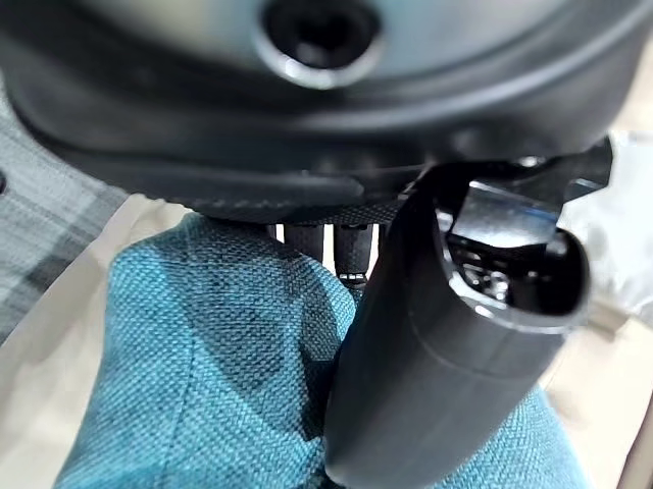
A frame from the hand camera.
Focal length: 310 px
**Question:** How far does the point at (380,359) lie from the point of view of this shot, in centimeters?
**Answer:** It's roughly 6.4 cm from the lens.

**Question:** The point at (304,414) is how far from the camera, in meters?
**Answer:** 0.070 m.

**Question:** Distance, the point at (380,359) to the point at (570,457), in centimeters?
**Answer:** 6.2 cm

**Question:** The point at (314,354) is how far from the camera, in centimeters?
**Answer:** Roughly 7.4 cm from the viewpoint.

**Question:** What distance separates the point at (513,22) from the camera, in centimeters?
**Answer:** It's about 4.1 cm away.

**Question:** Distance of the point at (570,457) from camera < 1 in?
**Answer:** No.

